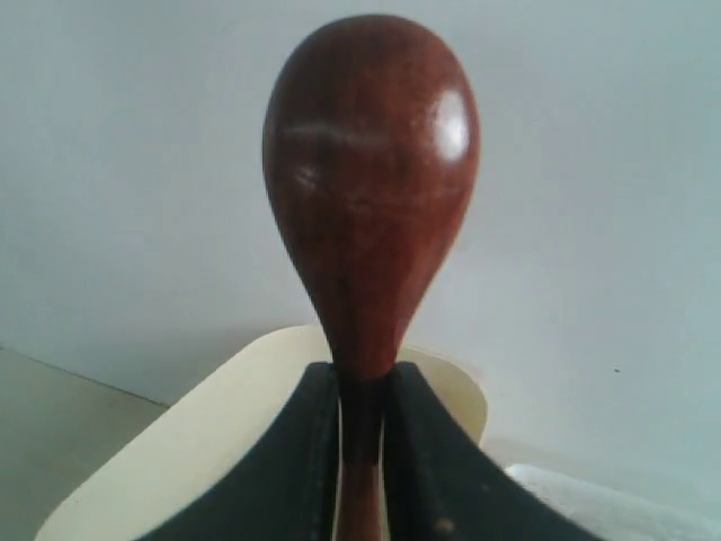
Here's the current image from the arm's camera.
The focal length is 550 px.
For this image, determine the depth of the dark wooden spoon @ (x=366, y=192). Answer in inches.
The depth at the dark wooden spoon @ (x=366, y=192) is 3.6 in.
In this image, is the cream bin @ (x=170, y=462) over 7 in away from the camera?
Yes.
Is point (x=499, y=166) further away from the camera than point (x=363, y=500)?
Yes.
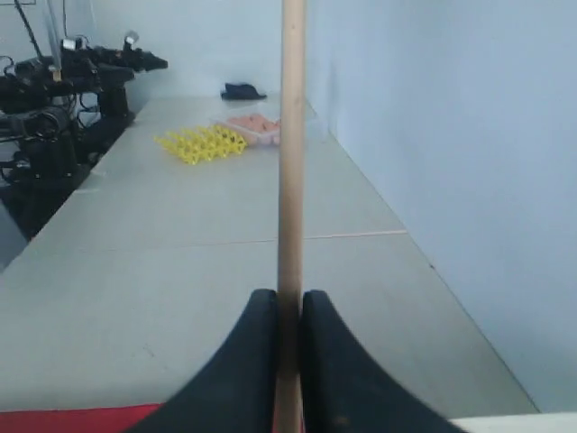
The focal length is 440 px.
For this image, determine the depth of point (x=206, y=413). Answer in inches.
The depth at point (x=206, y=413) is 2.6 in.
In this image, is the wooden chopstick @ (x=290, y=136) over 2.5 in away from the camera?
Yes.
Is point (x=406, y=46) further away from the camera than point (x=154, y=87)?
No.
